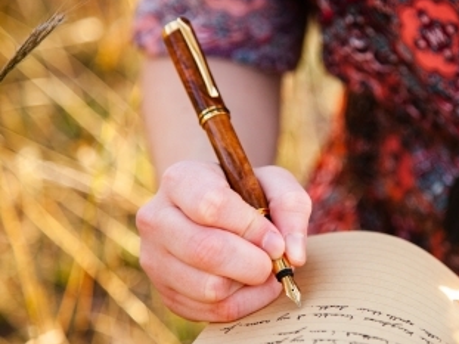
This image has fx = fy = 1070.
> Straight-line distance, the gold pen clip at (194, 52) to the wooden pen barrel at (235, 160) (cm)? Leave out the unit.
5.7
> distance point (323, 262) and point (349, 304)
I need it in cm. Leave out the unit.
4.2
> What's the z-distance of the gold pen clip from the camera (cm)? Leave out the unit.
51.1
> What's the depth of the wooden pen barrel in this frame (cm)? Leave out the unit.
50.0
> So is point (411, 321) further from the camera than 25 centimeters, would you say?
Yes.
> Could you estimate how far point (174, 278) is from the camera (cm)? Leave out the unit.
49.4
